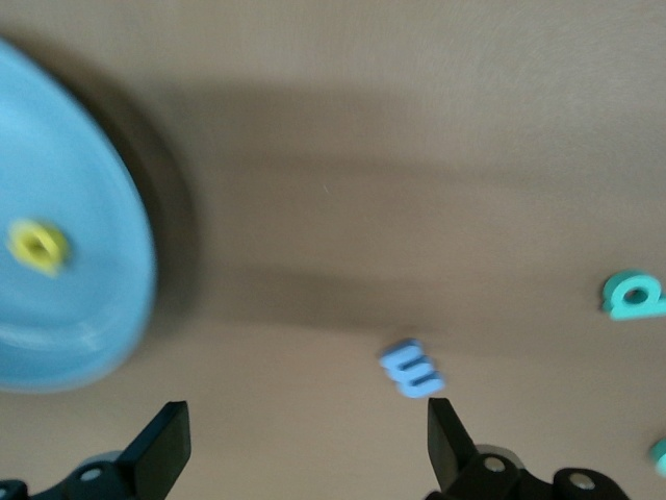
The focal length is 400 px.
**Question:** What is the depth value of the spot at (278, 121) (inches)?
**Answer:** 7.6

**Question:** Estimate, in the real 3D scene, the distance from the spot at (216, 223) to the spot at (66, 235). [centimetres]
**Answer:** 8.6

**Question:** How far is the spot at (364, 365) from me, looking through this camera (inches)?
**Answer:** 9.7

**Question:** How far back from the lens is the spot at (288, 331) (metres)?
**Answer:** 0.240

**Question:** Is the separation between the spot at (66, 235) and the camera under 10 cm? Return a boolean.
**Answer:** False

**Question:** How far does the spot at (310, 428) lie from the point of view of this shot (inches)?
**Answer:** 10.6

